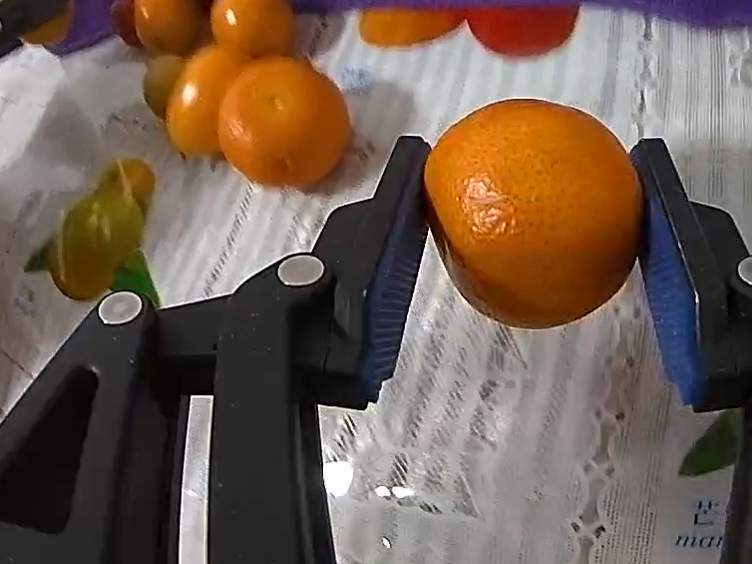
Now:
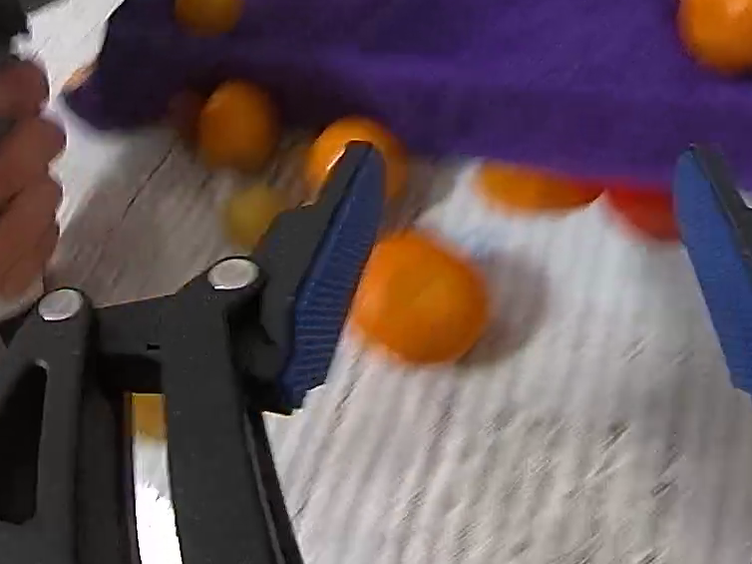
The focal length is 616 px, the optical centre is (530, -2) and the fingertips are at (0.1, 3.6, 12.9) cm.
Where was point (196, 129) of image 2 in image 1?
[133, 27]
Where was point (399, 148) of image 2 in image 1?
[291, 4]
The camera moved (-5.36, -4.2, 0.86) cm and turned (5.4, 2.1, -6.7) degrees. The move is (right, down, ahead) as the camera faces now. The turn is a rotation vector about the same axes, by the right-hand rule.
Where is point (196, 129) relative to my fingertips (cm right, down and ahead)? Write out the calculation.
Match in image 1: (133, 27)
Lens distortion: too large to triangulate
Estimated depth ≈ 22.0 cm
Right of the camera ≈ -13.6 cm
Down from the camera ≈ 5.3 cm
Offset = (right, down, depth) - fingertips = (-13.6, 5.3, 22.0) - (0.1, 3.6, 12.9) = (-13.7, 1.7, 9.1) cm
Would closing now pinch that exact spot? no
